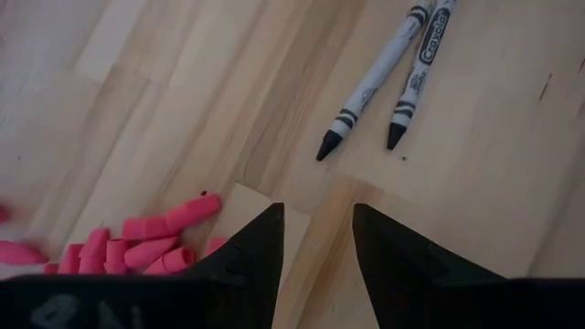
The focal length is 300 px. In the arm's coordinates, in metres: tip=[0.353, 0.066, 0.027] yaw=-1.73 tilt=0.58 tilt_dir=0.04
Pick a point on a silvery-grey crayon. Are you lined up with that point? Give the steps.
Silvery-grey crayon: at (419, 13)
Spot straight below the gripper: (324, 221)
Gap right in the picture ≈ 0.047 m
Gap up in the picture ≈ 0.096 m
Picture right, in the arm's axes = (cos(yaw), sin(yaw)) = (cos(-1.73), sin(-1.73)) = (-0.159, -0.987)
Picture up, in the arm's axes = (-sin(yaw), cos(yaw)) = (0.987, -0.159)
Move = gap right × picture right + gap up × picture up = 0.047 × (-0.159, -0.987) + 0.096 × (0.987, -0.159) = (0.087, -0.062) m
Target = tip + move = (0.353, 0.066) + (0.087, -0.062) = (0.440, 0.004) m
Distance to move = √(0.087² + (-0.062)²) = 0.107 m
Lined up (within 0.02 m)? 0.107 ≥ 0.02, so no
